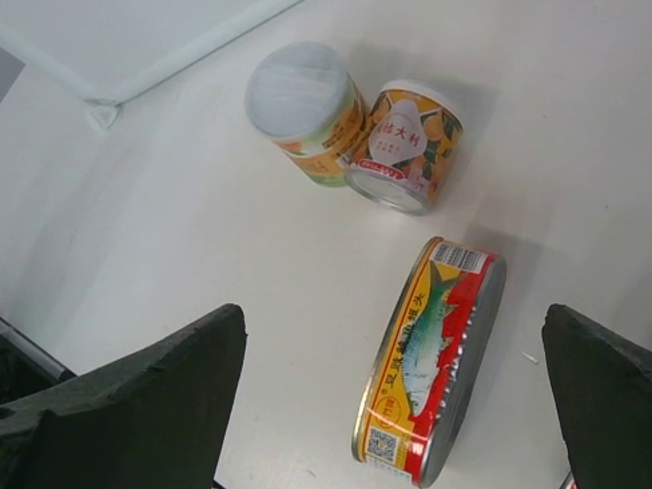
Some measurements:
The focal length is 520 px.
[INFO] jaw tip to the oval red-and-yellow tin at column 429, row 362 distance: 0.14 meters.
